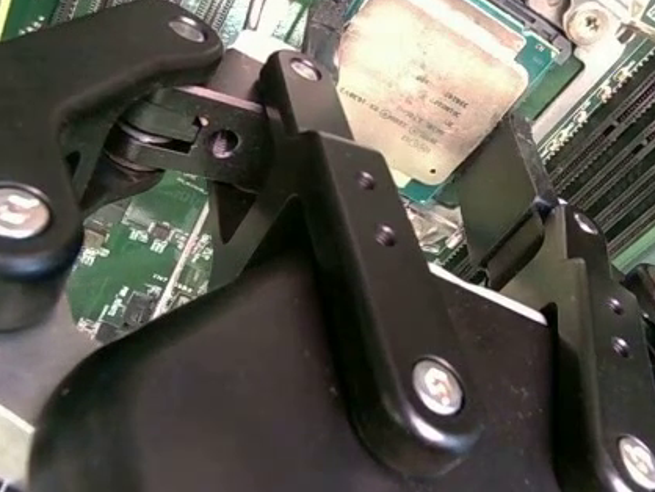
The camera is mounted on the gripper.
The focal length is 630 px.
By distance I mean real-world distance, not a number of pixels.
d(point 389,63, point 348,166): 5.6 cm
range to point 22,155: 7.0 cm
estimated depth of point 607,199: 16.5 cm
